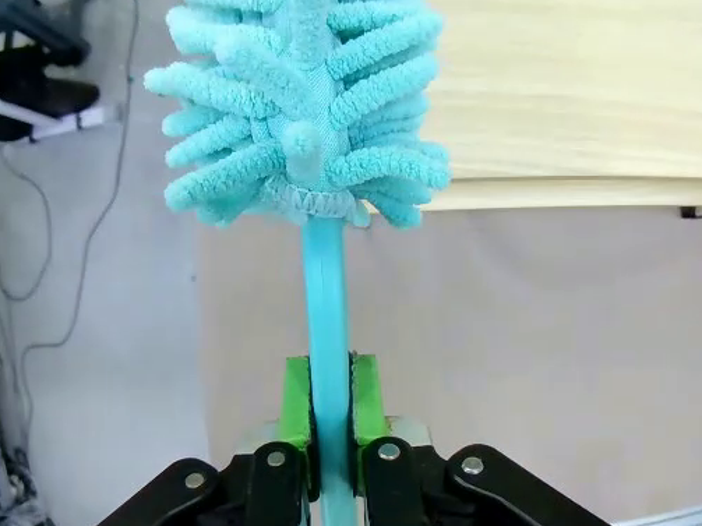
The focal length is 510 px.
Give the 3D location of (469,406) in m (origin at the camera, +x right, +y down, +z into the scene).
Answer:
(0.139, 0.166, 0.563)

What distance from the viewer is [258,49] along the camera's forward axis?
0.088 metres

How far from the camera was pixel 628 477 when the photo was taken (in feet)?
1.792

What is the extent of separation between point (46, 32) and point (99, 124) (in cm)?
37.6

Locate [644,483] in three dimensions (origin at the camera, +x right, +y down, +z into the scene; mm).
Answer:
(387, 287, 544)

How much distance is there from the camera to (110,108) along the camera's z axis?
59.75 inches

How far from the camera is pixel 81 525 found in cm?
156.4

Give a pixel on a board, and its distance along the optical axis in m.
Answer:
(610,50), 0.214 m

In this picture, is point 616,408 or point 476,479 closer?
point 476,479

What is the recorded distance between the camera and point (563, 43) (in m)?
0.216

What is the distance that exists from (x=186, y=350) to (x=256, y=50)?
153.1 cm

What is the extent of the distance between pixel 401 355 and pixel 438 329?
0.051m

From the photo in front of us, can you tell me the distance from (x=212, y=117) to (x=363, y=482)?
0.085 meters

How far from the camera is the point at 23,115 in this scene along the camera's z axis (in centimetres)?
133.7

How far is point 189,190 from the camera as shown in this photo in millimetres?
101

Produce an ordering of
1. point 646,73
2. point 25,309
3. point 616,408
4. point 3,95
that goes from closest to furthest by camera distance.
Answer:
point 646,73 < point 616,408 < point 3,95 < point 25,309

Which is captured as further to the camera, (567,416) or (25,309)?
(25,309)

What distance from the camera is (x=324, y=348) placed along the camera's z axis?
0.118m
